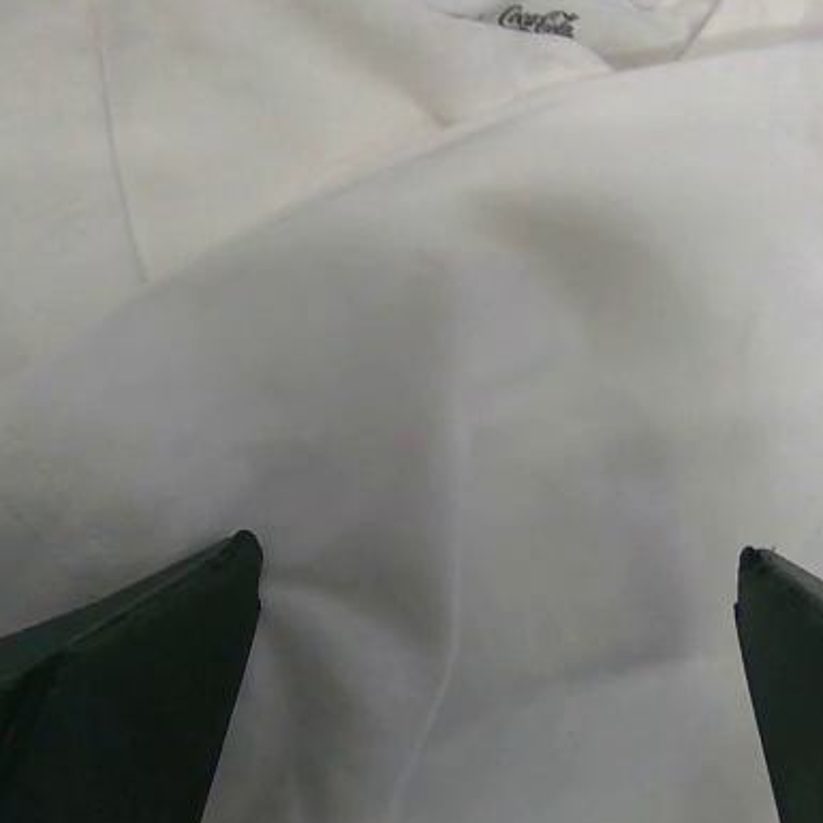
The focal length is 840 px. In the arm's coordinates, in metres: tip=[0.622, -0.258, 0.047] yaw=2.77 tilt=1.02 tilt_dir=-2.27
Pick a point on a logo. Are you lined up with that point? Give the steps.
Logo: pixel (522, 20)
Going straight down, the gripper lands at: (450, 556)
Error right in the picture ≈ 0.013 m
Error up in the picture ≈ 0.112 m
Picture right, in the arm's axes = (cos(yaw), sin(yaw)) = (cos(2.77), sin(2.77)) = (-0.932, 0.363)
Picture up, in the arm's axes = (-sin(yaw), cos(yaw)) = (-0.363, -0.932)
Move = error right * picture right + error up * picture up = 0.013 * (-0.932, 0.363) + 0.112 * (-0.363, -0.932) = (-0.053, -0.100) m
Target = tip + move = (0.622, -0.258) + (-0.053, -0.100) = (0.569, -0.358) m
Distance to move = sqrt((-0.053)^2 + (-0.100)^2) = 0.113 m
Lined up (within 0.02 m)? 0.113 >= 0.02, so no
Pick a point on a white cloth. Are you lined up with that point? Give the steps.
White cloth: pixel (546, 328)
Going straight down, the gripper lands at: (450, 556)
Error right in the picture ≈ 0.020 m
Error up in the picture ≈ 0.048 m
Picture right, in the arm's axes = (cos(yaw), sin(yaw)) = (cos(2.77), sin(2.77)) = (-0.932, 0.363)
Picture up, in the arm's axes = (-sin(yaw), cos(yaw)) = (-0.363, -0.932)
Move = error right * picture right + error up * picture up = 0.020 * (-0.932, 0.363) + 0.048 * (-0.363, -0.932) = (-0.036, -0.037) m
Target = tip + move = (0.622, -0.258) + (-0.036, -0.037) = (0.586, -0.295) m
Distance to move = sqrt((-0.036)^2 + (-0.037)^2) = 0.052 m
Lined up (within 0.02 m)? 0.052 >= 0.02, so no
